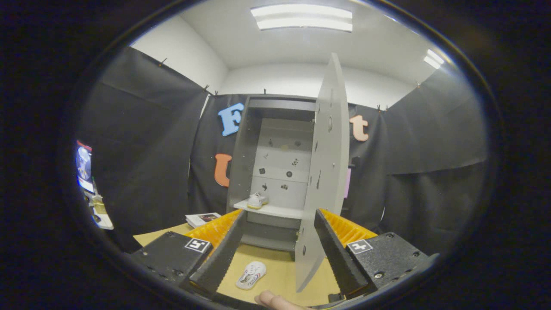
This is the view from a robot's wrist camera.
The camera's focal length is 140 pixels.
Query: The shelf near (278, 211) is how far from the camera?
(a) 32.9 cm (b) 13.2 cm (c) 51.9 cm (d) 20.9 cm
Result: (a) 32.9 cm
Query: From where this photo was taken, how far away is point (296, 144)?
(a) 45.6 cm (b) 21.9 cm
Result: (a) 45.6 cm
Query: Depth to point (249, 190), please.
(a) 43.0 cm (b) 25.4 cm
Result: (a) 43.0 cm
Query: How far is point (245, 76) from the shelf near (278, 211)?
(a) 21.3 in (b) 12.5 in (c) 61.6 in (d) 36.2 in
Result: (c) 61.6 in
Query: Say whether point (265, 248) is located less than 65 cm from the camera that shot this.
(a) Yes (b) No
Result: (a) Yes
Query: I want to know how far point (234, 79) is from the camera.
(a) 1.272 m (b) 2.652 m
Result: (a) 1.272 m
